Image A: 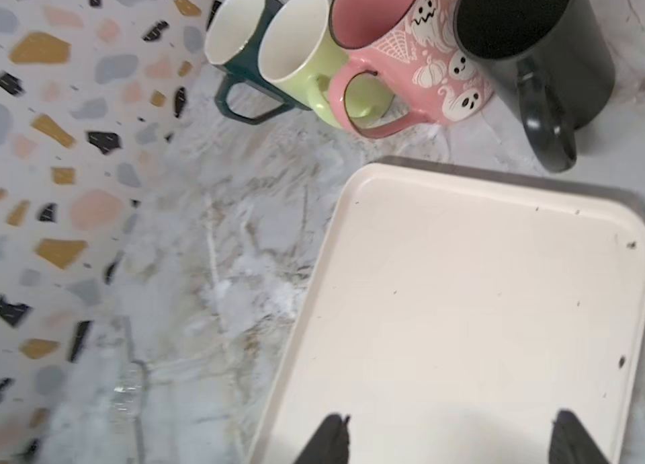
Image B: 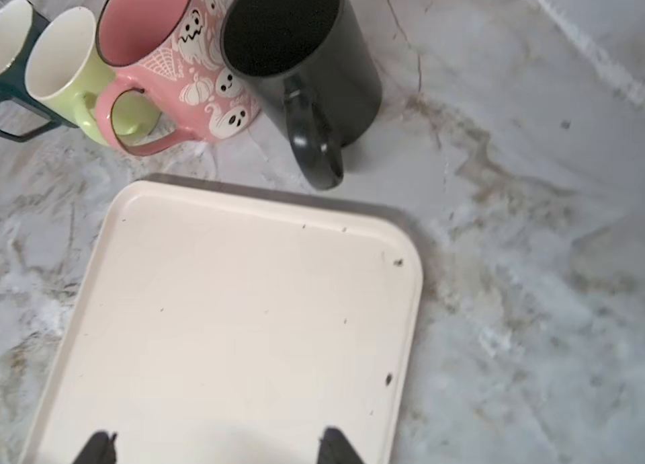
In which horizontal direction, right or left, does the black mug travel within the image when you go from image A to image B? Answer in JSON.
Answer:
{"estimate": "left"}
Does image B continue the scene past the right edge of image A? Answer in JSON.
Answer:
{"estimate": "yes"}
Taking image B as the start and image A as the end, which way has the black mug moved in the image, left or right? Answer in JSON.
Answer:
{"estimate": "right"}
